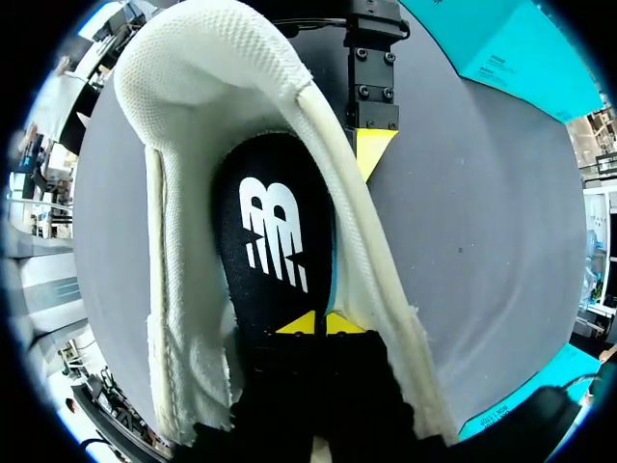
[request] Estimate the distance between the camera and the spot at (x=453, y=127).
[reply] 12.0 cm
[request] Tell me the distance from the viewpoint to the spot at (x=461, y=281).
[reply] 12.5 cm
[request] Estimate the real-world distance between the spot at (x=427, y=89) and the spot at (x=408, y=224).
[reply] 12.1 cm
[request] How far into the scene is the spot at (x=427, y=89), counting from the camera?
[reply] 12.0 cm
[request] Please estimate how far the spot at (x=490, y=209) lies from the spot at (x=442, y=342).
[reply] 11.5 cm
[request] What is the Euclidean distance between the spot at (x=461, y=281) and the spot at (x=453, y=127)?
[reply] 12.2 cm
[request] Say the depth of the spot at (x=442, y=342).
[reply] 12.8 cm
